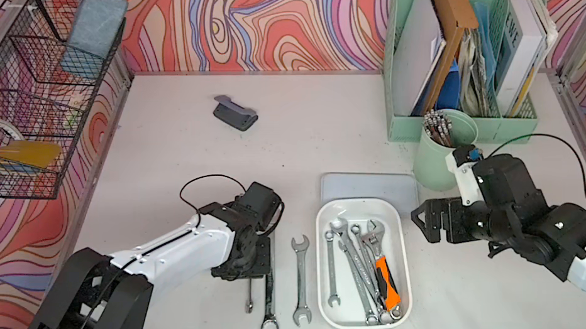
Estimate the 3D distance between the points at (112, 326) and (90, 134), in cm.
76.3
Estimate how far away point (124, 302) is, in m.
0.44
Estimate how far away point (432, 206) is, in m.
0.71
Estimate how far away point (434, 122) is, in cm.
90.1
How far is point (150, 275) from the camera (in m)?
0.48
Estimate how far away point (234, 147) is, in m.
1.08
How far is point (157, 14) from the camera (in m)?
1.12
